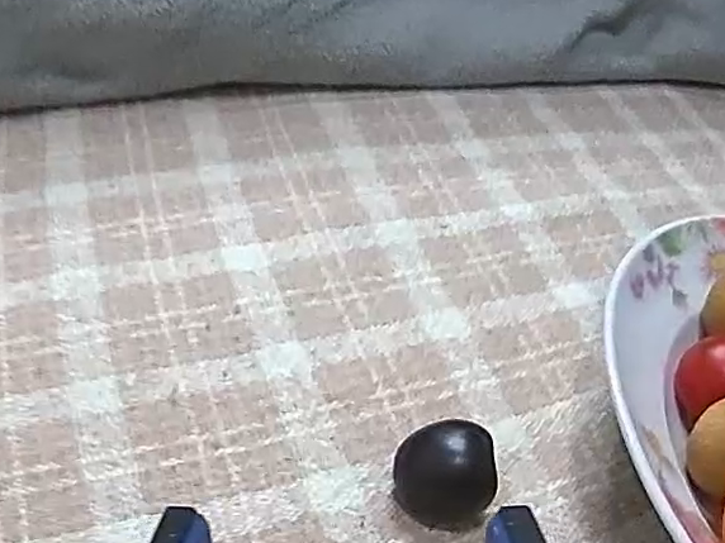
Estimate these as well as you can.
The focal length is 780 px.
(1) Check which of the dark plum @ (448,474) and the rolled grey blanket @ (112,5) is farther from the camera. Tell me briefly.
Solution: I think the rolled grey blanket.
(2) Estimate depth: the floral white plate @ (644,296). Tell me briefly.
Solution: Depth: 20.3 centimeters.
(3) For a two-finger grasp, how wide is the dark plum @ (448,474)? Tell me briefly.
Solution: 2.3 centimeters
